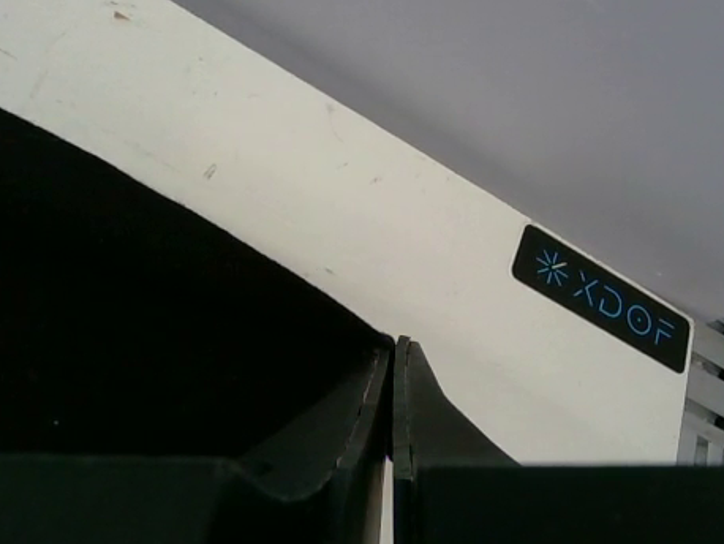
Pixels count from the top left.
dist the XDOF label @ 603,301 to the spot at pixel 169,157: 218 mm.
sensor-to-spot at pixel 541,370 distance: 283 mm.
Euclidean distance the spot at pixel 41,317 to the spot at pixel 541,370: 209 mm.
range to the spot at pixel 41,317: 241 mm.
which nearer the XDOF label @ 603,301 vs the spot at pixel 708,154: The spot at pixel 708,154.
